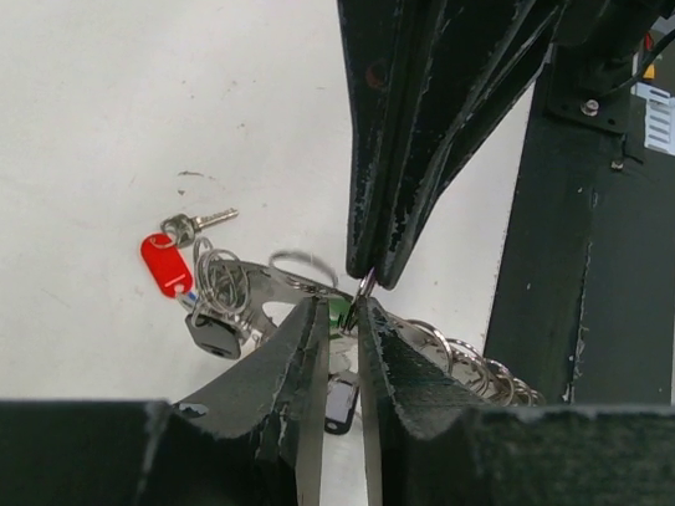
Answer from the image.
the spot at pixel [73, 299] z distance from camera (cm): 35
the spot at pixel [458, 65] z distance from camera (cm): 11
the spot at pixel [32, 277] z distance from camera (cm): 36
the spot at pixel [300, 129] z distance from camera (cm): 42
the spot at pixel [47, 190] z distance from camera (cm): 38
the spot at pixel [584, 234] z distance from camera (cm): 40
